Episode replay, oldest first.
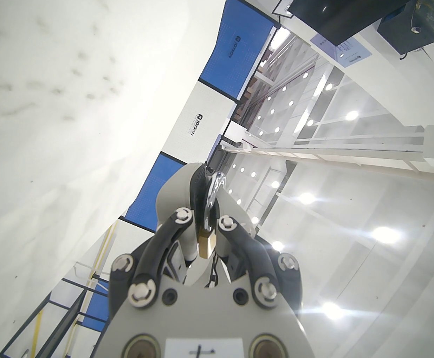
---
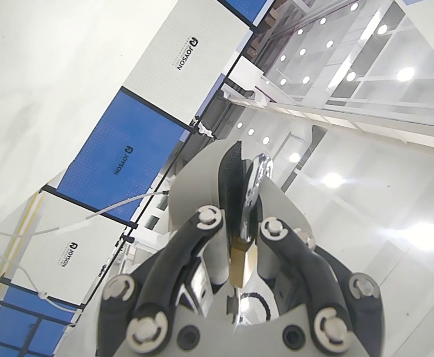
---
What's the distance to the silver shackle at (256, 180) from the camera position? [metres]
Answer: 0.12
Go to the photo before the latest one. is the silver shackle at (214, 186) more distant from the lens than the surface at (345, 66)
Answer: No.
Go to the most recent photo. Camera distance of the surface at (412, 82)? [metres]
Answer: 4.56
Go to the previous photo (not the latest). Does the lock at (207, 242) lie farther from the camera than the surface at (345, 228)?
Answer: No.
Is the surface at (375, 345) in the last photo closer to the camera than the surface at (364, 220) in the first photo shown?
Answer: Yes.
